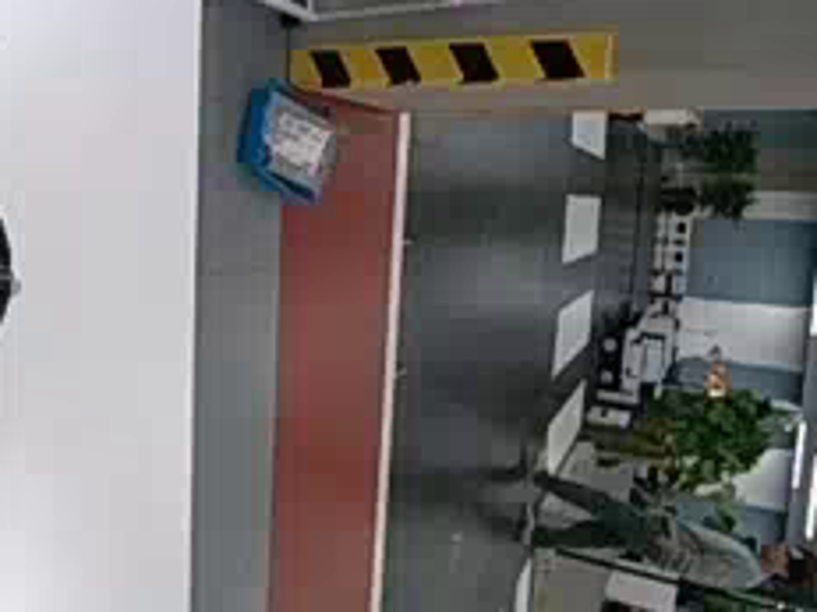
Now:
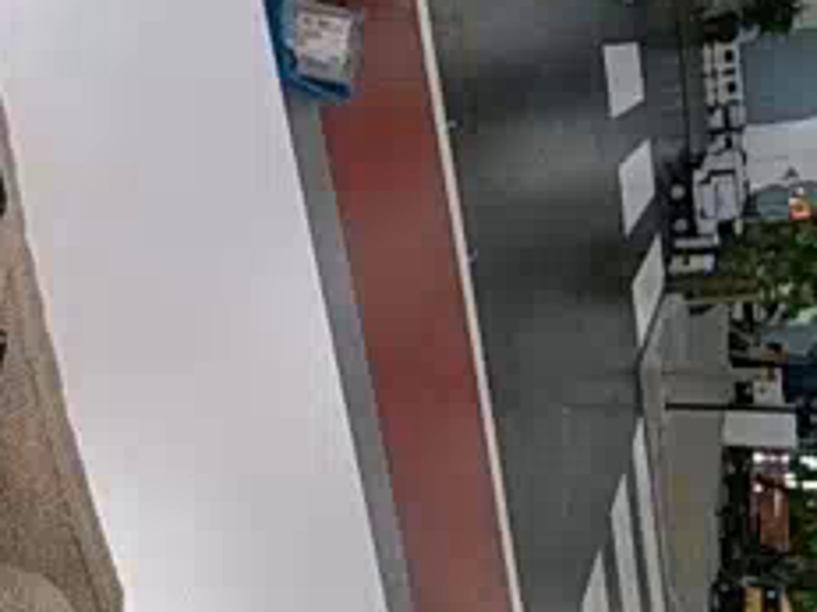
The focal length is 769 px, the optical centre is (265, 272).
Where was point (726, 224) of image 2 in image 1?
[648, 386]
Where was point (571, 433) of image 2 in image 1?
[459, 562]
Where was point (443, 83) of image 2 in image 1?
[409, 201]
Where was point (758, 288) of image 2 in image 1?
[665, 454]
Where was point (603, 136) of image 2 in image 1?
[549, 280]
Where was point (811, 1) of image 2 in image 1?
[762, 196]
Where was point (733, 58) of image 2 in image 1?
[685, 231]
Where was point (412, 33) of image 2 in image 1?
[389, 149]
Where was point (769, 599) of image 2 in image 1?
out of view
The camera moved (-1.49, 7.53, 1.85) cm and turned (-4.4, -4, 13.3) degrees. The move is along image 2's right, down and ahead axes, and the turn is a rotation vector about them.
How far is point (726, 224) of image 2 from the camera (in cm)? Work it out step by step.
Match in image 1: (648, 386)
Lens distortion: small
Without the rotation = (648, 386) rotated by (4.4, 4, -13.3) degrees = (725, 230)
Parallax in y = 230 - 224 = 6 px, too small to triangulate
Estimated depth ≈ 821.6 cm
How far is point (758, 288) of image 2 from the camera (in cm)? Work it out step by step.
Match in image 1: (665, 454)
Lens distortion: small
Without the rotation = (665, 454) rotated by (4.4, 4, -13.3) degrees = (757, 294)
Parallax in y = 294 - 288 = 6 px, too small to triangulate
Estimated depth ≈ 734.4 cm
